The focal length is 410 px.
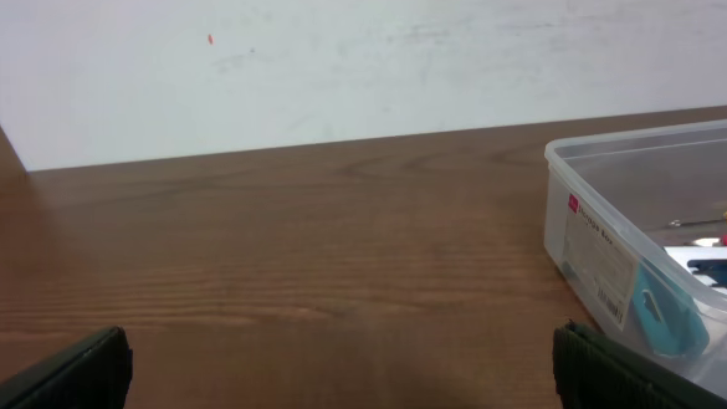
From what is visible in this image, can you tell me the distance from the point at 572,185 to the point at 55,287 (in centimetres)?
46.6

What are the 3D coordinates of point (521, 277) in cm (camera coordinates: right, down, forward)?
(13.4, 6.2, 34.4)

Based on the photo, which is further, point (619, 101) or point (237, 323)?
point (619, 101)

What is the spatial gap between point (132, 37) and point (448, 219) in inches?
18.60

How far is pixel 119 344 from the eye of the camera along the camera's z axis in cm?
8.2

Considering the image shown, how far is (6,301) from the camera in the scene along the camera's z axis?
0.373m

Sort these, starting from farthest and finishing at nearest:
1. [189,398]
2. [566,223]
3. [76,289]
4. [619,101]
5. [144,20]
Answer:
[619,101] > [144,20] > [76,289] > [566,223] > [189,398]

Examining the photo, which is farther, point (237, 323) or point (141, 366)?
point (237, 323)

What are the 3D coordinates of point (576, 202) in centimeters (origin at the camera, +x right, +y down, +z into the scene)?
(15.0, -0.2, 28.6)

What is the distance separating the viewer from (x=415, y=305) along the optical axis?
0.328m

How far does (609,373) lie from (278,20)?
1.786 ft

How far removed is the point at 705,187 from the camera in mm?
361

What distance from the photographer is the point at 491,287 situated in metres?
0.337

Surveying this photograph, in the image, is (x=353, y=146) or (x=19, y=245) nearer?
(x=19, y=245)

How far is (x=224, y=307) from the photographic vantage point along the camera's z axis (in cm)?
34.3

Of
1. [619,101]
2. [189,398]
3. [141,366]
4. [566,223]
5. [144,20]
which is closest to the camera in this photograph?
[141,366]

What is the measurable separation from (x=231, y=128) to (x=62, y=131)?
257 mm

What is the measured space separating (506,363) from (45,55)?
0.668 metres

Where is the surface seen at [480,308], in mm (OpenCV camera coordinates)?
(92, 82, 318)

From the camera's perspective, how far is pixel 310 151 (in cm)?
60.5

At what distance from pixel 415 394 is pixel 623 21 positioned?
55.2 centimetres

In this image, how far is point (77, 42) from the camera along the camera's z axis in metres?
0.528

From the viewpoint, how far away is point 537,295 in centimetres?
32.6
